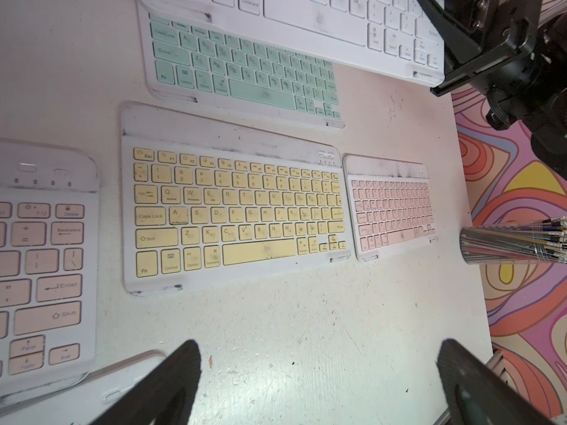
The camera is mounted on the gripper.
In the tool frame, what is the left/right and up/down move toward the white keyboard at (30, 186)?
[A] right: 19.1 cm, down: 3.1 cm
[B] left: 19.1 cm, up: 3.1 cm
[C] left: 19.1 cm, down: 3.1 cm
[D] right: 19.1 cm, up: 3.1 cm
B
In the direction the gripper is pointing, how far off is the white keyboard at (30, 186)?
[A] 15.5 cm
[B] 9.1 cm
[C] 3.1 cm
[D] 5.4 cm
B
